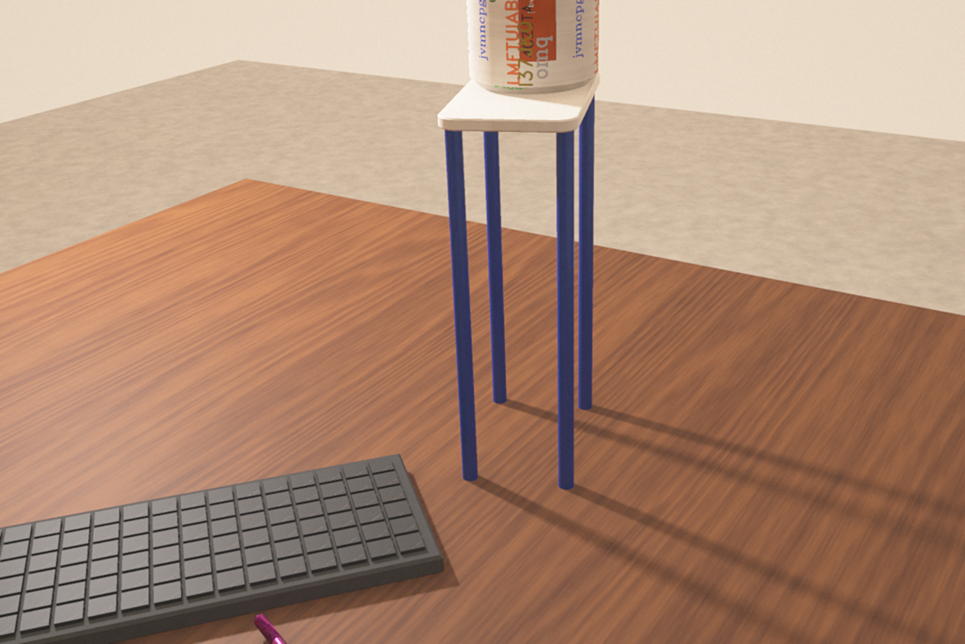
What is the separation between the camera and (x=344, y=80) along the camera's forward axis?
19.017ft

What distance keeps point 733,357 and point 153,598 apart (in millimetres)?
529

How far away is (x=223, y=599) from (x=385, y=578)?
0.099 m

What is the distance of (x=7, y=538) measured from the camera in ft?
2.299

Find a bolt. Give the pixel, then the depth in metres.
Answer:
(268,630), 0.616 metres

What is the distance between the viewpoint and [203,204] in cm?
136.5

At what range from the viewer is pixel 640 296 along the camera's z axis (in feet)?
3.462

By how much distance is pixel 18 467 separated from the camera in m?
0.810

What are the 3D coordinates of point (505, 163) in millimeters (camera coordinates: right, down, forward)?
(93, -644, 4288)

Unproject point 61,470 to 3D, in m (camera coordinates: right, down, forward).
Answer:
(-0.320, 0.113, 0.804)

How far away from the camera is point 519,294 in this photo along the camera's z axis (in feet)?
3.514

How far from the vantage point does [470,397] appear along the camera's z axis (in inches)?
29.21

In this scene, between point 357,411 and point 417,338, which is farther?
point 417,338

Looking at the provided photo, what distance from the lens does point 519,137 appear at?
15.175 feet

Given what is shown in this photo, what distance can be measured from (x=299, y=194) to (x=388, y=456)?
26.98 inches

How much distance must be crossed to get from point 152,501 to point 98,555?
0.066 m

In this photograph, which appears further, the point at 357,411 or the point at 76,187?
the point at 76,187

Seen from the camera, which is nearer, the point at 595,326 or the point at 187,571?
the point at 187,571
